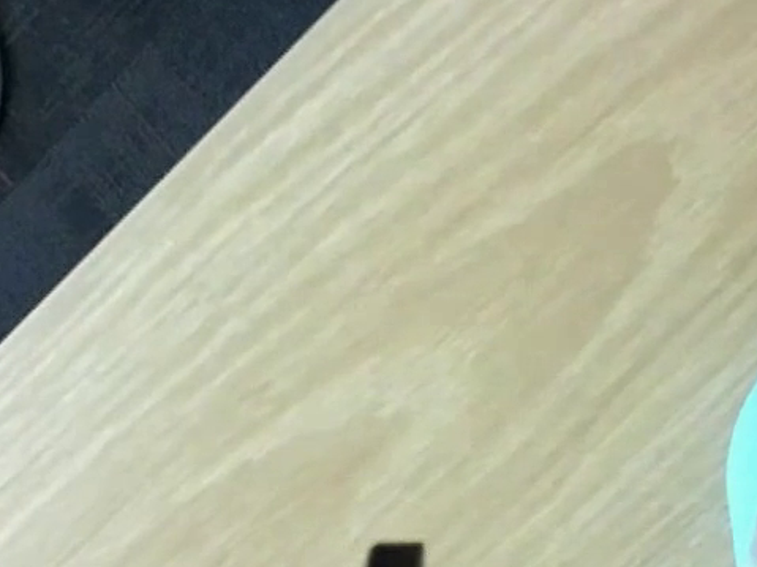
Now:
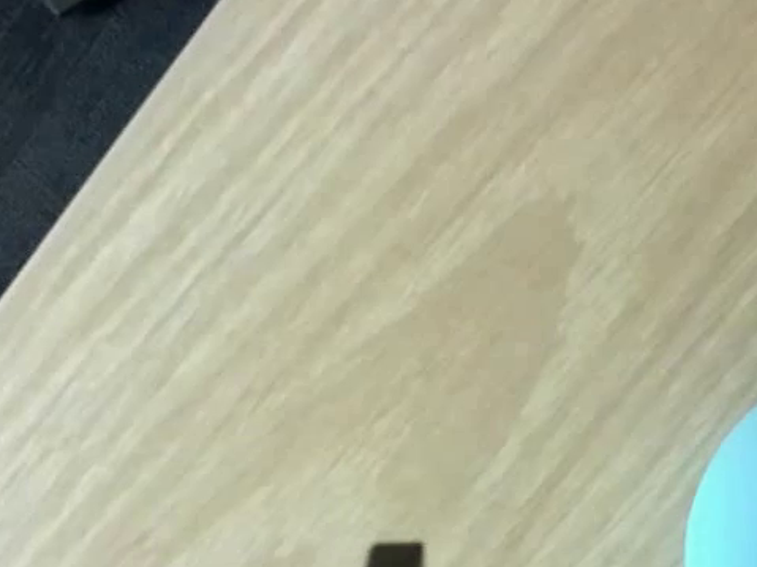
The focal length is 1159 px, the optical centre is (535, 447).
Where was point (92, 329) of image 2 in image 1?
[250, 202]
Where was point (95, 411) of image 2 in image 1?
[241, 273]
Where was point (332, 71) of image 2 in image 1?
[488, 8]
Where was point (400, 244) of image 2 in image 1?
[523, 162]
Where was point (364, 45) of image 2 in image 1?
out of view
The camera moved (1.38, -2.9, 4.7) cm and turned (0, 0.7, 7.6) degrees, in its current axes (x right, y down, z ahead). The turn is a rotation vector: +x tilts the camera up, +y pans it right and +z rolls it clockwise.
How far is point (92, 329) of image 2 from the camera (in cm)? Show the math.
Same point in image 1: (250, 202)
Lens distortion: small
Corrected for the turn = (250, 202) rotated by (0, -0.7, -7.6) degrees = (205, 242)
Shift in x = 205 - 92 = 113 px
Pixels from centre = 205 - 535 = -330 px
Depth = (focal length × move right - pixels from centre × move ahead) / shift = (1159 × 1.38 - (-330) × 4.7) / 113 = (1599.42 - (-1551)) / 113 = 3150.42 / 113 = 27.9 cm
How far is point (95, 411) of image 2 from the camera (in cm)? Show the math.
Same point in image 1: (241, 273)
Lens distortion: small
Corrected for the turn = (241, 273) rotated by (0, -0.7, -7.6) degrees = (205, 314)
Shift in x = 205 - 95 = 110 px
Pixels from centre = 205 - 535 = -330 px
Depth = (focal length × move right - pixels from centre × move ahead) / shift = (1159 × 1.38 - (-330) × 4.7) / 110 = (1599.42 - (-1551)) / 110 = 3150.42 / 110 = 28.6 cm
